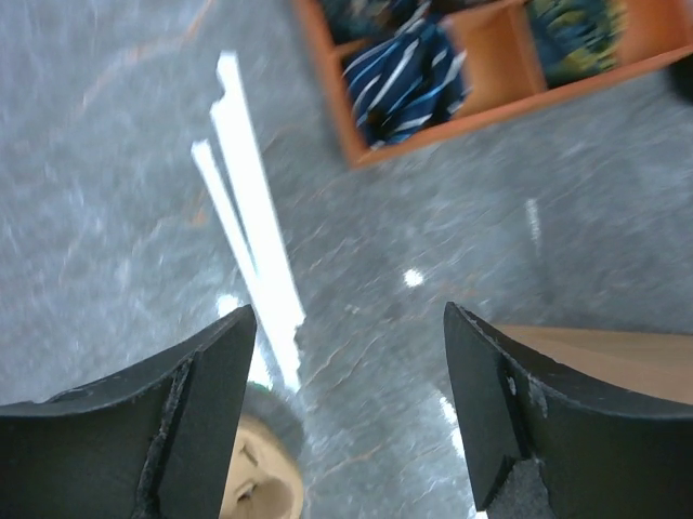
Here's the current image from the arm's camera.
Which is more close to camera, the surface at <619, 394> or the surface at <117, 136>?
surface at <619, 394>
Which is more close to camera, the surface at <94, 266> or the surface at <82, 431>?
surface at <82, 431>
Let me know the depth of the surface at <367, 223>. I need it in cm. A rough figure will do. Leave out the unit.
39
